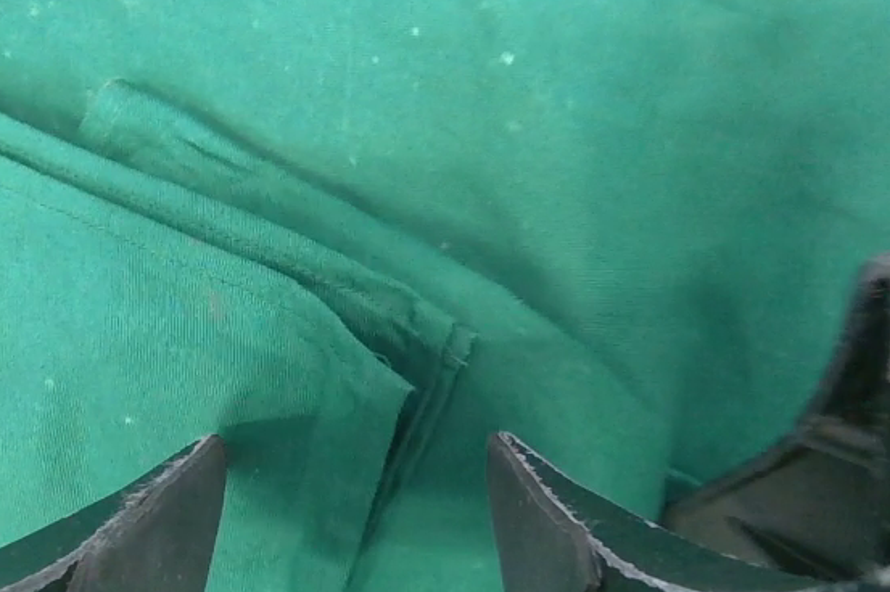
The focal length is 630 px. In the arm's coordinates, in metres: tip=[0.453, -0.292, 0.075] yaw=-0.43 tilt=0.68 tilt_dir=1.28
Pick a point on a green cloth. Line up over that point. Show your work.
Green cloth: pixel (358, 211)
Where the gripper would land: (361, 435)
Offset right in the picture ≈ -0.005 m
Offset up in the picture ≈ 0.055 m
Picture right, in the arm's axes = (cos(yaw), sin(yaw)) = (cos(-0.43), sin(-0.43)) = (0.909, -0.417)
Picture up, in the arm's axes = (-sin(yaw), cos(yaw)) = (0.417, 0.909)
Move = offset right × picture right + offset up × picture up = -0.005 × (0.909, -0.417) + 0.055 × (0.417, 0.909) = (0.018, 0.052) m
Goal = tip + move = (0.453, -0.292) + (0.018, 0.052) = (0.471, -0.240) m
Length of the move = √(0.018² + 0.052²) = 0.055 m
Lined up to begin with (within 0.02 m)? 0.055 ≥ 0.02, so no
